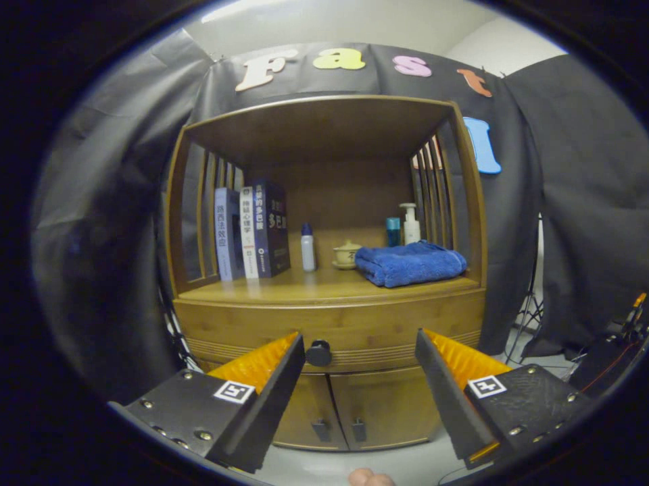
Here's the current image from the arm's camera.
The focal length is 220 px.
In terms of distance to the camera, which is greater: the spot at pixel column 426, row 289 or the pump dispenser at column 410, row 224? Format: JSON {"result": "pump dispenser at column 410, row 224"}
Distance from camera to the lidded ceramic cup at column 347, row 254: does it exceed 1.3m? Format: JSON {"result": false}
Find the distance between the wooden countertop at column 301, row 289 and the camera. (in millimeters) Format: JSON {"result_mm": 377}
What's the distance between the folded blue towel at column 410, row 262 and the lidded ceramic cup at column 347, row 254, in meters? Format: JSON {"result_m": 0.222}
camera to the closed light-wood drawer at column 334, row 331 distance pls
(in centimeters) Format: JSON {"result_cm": 29.3}
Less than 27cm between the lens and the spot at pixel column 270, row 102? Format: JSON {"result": false}
